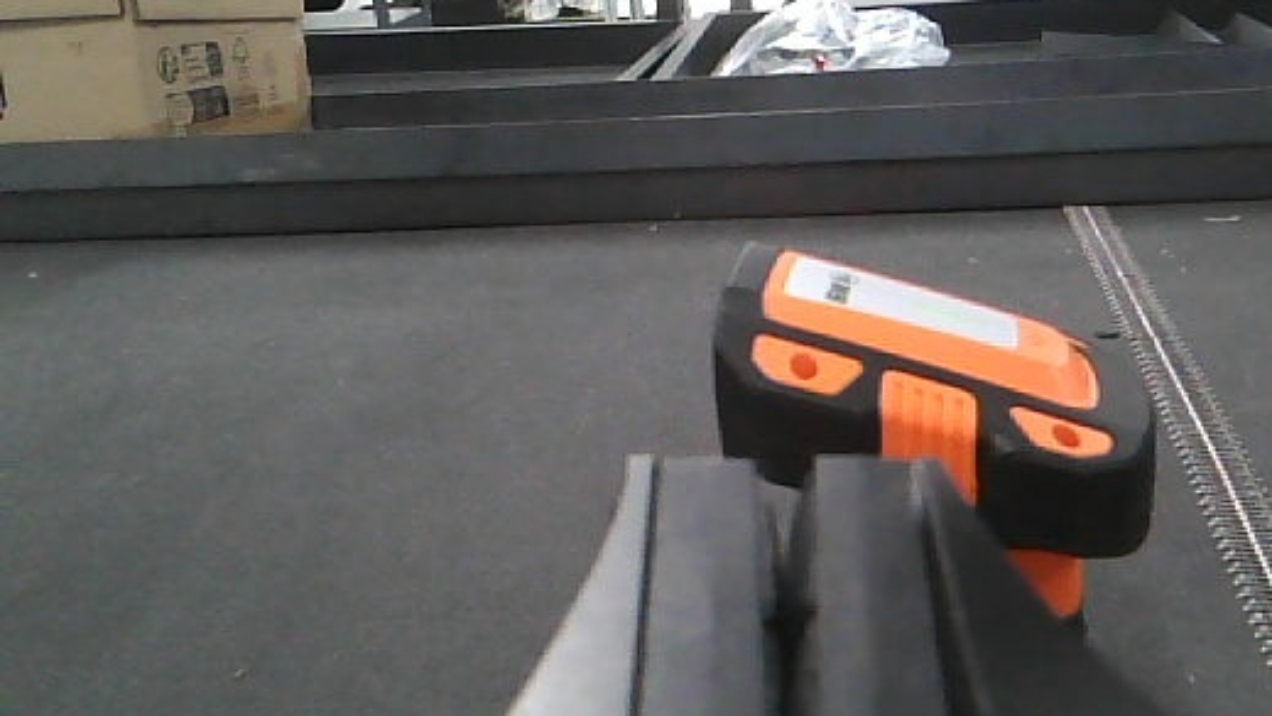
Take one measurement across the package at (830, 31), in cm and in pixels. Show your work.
Physical size ~ 26.9 cm
Edges: (742, 36), (940, 27)
Apparent size = sqrt((940 - 742)**2 + (36 - 27)**2) = 198 px
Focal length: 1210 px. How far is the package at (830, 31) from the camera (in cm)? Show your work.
Distance from the camera = focal length * physical size / apparent size = 1210 * 26.9 / 198 = 164.4 cm
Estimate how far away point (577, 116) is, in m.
1.124
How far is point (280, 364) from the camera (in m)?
0.703
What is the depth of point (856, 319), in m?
0.274
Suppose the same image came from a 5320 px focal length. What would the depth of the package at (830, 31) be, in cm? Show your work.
Distance from the camera = focal length * physical size / apparent size = 5320 * 26.9 / 198 = 722.8 cm
